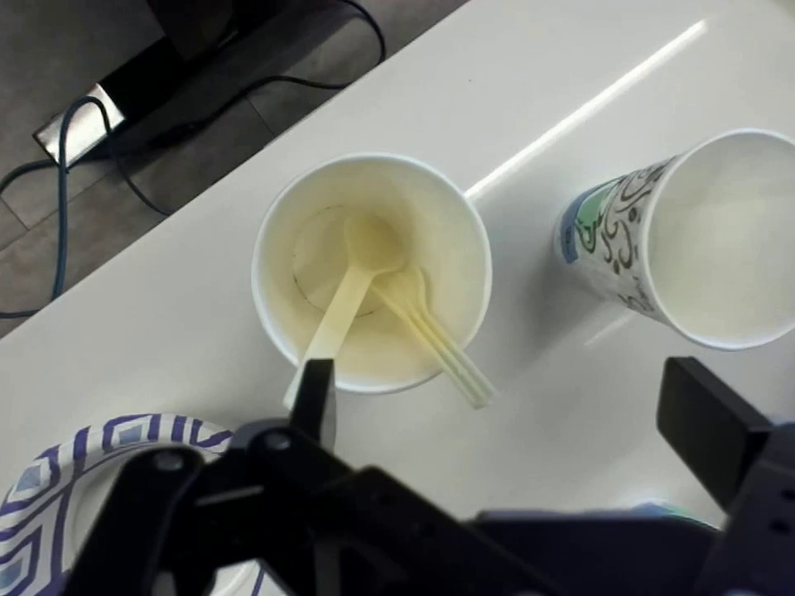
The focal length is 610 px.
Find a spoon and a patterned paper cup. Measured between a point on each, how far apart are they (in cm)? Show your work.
Spoon: at (373, 247), depth ~ 31.7 cm
Patterned paper cup: at (698, 238), depth ~ 31.5 cm
Difference across the image ~ 16.9 cm
Depth difference = 31.7 - 31.5 = 0.2 cm
Total distance = sqrt(difference across the image**2 + depth difference**2) = sqrt(16.9**2 + 0.2**2) = 16.9 cm
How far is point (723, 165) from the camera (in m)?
0.266
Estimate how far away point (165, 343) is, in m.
0.321
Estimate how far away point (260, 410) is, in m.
0.333
